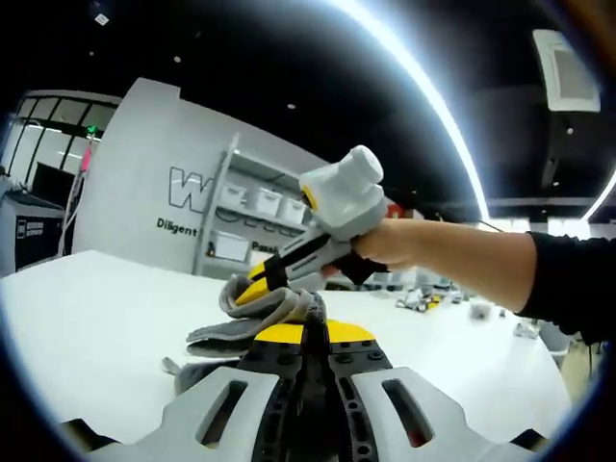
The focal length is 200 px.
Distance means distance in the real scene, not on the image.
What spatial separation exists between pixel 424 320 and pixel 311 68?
241.3cm

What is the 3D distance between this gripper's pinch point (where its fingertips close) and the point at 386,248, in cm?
10.1

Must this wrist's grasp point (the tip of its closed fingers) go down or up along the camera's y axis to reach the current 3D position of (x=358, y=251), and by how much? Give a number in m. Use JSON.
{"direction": "up", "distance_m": 0.030}

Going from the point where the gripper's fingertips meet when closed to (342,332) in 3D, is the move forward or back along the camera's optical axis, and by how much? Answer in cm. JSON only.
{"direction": "back", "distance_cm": 3.3}

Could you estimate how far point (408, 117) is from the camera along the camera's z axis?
218.5 centimetres

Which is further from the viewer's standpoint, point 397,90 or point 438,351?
point 397,90

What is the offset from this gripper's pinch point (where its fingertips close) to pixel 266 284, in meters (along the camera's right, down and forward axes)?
(-0.041, 0.002, 0.065)

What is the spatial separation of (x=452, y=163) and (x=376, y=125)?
1.63 meters

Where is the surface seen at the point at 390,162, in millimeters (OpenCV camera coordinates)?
(1380, -1190, 3260)

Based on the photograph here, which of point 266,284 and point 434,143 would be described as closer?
point 266,284

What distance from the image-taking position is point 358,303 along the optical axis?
36.78 inches

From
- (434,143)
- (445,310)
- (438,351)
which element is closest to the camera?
(438,351)

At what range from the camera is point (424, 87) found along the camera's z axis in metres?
1.29

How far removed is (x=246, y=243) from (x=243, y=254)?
13.8cm

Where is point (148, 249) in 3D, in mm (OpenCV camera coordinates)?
(-1894, 228, 1816)

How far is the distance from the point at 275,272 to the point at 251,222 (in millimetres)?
2574

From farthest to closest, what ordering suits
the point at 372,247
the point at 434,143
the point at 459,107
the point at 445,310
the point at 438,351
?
the point at 434,143
the point at 459,107
the point at 445,310
the point at 438,351
the point at 372,247

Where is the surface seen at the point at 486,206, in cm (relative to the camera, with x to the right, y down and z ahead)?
(390.3, -52.8, 328.9)

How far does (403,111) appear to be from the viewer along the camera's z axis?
209.5 cm

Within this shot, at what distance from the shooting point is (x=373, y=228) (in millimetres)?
186

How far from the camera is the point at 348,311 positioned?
0.76 meters

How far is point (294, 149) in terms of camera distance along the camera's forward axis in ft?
10.11

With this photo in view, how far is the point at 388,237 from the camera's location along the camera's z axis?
18.4 cm

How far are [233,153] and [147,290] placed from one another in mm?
1799

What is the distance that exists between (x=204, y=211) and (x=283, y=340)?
2565 millimetres

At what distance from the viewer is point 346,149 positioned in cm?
312.7

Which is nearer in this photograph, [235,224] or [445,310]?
[445,310]
